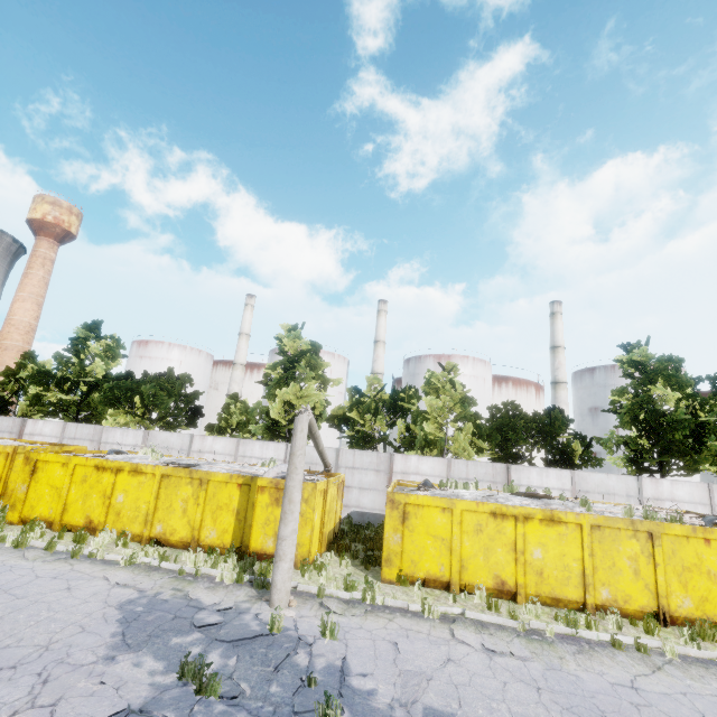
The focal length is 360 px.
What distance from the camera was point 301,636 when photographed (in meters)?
7.45

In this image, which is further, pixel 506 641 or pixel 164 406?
pixel 164 406

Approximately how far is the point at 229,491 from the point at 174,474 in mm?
2173

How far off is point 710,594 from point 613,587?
2.40 m

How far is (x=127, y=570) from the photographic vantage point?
9969 millimetres

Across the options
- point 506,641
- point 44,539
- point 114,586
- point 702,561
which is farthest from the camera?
point 44,539

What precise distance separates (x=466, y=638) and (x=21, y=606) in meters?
9.69

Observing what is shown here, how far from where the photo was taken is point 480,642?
796 centimetres

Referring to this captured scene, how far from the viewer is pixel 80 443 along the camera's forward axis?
71.5 feet

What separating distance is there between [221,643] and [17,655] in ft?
10.8

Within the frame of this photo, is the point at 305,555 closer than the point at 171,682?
No

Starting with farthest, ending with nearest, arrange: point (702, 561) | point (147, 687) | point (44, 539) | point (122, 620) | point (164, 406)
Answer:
point (164, 406) > point (44, 539) > point (702, 561) > point (122, 620) > point (147, 687)

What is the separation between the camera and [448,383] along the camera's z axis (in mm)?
21266

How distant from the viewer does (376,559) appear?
12.4 meters

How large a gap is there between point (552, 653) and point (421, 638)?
2.83 m

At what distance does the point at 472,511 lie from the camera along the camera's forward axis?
11.0 meters

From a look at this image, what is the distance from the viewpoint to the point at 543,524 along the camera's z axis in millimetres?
10664

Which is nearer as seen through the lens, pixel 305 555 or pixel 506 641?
pixel 506 641

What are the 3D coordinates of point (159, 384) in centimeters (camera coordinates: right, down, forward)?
(-1404, 186, 2531)

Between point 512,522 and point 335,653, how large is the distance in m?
6.42

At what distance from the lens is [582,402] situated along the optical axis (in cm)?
5019

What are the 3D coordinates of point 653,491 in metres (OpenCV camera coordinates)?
(13.73, 6.17, 16.67)

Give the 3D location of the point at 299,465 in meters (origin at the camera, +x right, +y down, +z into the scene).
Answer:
(-1.55, 2.82, 9.46)
